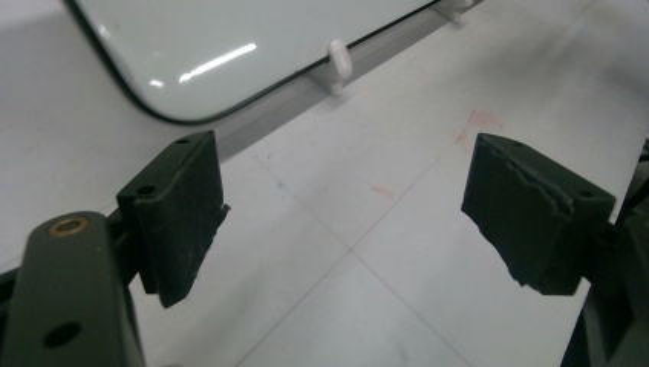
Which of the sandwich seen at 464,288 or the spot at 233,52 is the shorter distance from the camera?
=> Sandwich not visible.
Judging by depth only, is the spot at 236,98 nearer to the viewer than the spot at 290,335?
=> No.
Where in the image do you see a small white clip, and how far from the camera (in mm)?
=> 340,64, 201 mm
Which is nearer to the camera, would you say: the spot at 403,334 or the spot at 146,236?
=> The spot at 146,236.
